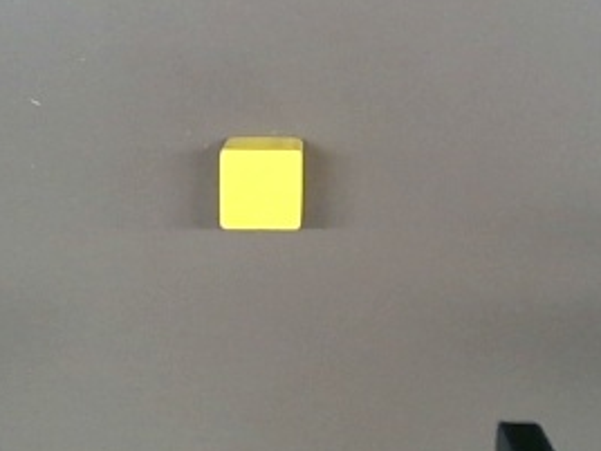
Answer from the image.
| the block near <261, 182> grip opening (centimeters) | 5.2 |
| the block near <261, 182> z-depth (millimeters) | 519 |
